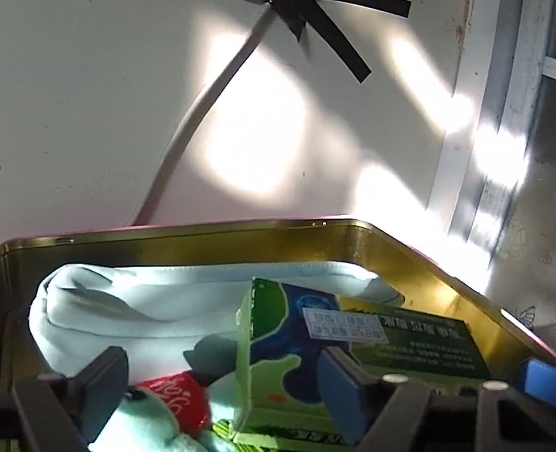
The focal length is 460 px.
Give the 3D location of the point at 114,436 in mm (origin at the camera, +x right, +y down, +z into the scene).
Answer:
(-59, 78, 149)

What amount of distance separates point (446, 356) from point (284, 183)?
0.860ft

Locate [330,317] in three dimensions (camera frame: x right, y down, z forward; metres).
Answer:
(0.024, 0.041, 0.206)

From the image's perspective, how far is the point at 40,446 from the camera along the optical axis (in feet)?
0.212

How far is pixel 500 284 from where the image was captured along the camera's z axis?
0.544 metres

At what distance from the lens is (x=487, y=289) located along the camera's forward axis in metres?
0.562

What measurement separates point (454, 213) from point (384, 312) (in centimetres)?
36.4

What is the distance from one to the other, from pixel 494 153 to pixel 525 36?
0.492ft

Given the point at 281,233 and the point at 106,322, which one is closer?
the point at 106,322

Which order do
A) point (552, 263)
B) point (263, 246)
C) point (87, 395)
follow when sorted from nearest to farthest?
point (87, 395) < point (263, 246) < point (552, 263)

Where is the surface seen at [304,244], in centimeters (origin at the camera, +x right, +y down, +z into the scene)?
(2.2, 1.5, 38.4)

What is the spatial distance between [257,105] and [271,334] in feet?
0.811

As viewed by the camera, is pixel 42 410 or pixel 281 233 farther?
pixel 281 233

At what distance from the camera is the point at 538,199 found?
487 millimetres

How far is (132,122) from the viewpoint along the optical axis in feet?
1.087

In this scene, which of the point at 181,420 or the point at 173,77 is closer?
the point at 181,420

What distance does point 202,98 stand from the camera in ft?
1.161

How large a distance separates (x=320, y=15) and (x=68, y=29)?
0.211 m

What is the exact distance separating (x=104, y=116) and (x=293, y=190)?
19.5 centimetres

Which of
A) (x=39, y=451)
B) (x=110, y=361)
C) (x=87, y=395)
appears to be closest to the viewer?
(x=39, y=451)

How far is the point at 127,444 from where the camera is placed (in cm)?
14.9

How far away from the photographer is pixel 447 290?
31.8 cm

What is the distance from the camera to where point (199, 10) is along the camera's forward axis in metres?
0.322
